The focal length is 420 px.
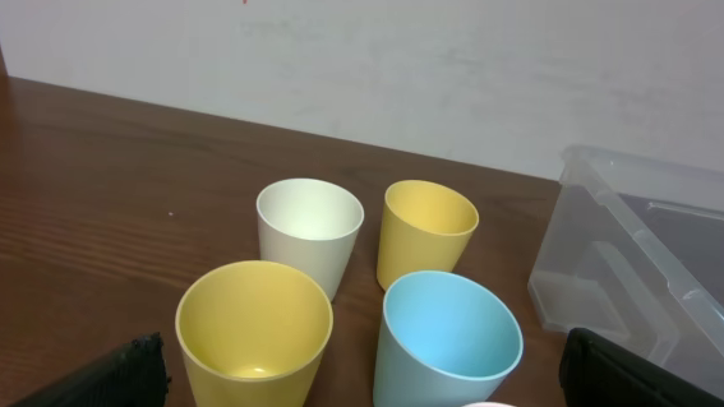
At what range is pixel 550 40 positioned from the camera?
505 mm

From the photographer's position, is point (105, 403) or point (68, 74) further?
point (68, 74)

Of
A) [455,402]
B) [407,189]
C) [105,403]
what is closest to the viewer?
[105,403]

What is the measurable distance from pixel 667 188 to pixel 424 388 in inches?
11.67

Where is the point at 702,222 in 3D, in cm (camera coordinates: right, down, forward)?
(30.6, 1.7, 37.4)

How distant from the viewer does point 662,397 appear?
0.201ft

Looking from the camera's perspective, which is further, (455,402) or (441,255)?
(441,255)

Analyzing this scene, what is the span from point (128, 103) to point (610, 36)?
2.100 feet

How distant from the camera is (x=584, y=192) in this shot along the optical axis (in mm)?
285

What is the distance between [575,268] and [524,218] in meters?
0.21

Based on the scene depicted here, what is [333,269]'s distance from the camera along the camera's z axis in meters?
0.30

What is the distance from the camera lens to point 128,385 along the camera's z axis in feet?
0.26

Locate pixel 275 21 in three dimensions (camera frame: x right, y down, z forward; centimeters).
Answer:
(-11.0, -23.1, 52.3)

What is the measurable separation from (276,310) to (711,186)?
0.38 meters

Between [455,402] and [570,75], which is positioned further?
[570,75]

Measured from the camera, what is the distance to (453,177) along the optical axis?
56.5cm

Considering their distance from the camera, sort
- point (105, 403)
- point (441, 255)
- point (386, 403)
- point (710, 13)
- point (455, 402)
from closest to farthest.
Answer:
1. point (105, 403)
2. point (455, 402)
3. point (386, 403)
4. point (441, 255)
5. point (710, 13)

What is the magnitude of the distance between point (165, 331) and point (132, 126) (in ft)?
1.15

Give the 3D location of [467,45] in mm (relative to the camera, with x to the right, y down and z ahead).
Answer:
(131, -196, 516)

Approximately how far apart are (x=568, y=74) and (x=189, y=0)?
1.601 feet

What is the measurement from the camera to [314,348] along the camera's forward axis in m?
0.22

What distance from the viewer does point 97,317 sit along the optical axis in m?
0.28

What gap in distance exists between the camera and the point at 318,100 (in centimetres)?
57.2
